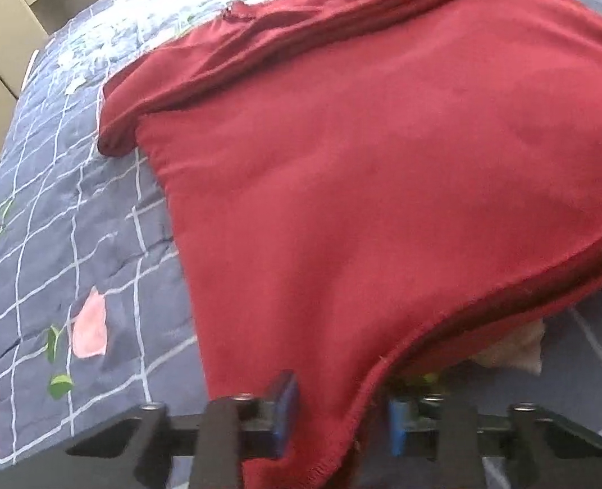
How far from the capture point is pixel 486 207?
19.2 cm

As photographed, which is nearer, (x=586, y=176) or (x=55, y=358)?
(x=586, y=176)

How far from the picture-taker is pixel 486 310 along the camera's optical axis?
138 mm

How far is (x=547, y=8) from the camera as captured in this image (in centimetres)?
27.0

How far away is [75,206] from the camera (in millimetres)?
333

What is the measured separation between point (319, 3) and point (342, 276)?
332mm

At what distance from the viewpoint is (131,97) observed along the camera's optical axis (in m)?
0.366

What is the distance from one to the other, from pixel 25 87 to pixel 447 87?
904 millimetres

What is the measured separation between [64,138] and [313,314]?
1.350ft

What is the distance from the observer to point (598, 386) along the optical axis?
0.433ft

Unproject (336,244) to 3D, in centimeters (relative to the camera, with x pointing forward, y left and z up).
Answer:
(20.6, -1.7, 0.0)

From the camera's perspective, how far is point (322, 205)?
0.733 ft

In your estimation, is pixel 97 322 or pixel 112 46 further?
pixel 112 46

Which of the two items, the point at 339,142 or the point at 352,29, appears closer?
the point at 339,142

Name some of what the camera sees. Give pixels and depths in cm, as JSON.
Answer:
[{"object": "dark red long-sleeved shirt", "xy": [390, 162], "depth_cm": 22.8}, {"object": "blue-grey quilt", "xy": [70, 241], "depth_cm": 30.5}]

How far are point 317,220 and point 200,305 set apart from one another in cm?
7.4

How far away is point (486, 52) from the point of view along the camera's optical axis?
0.851 ft

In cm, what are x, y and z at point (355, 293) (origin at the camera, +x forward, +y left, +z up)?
(18.7, -2.4, -2.2)
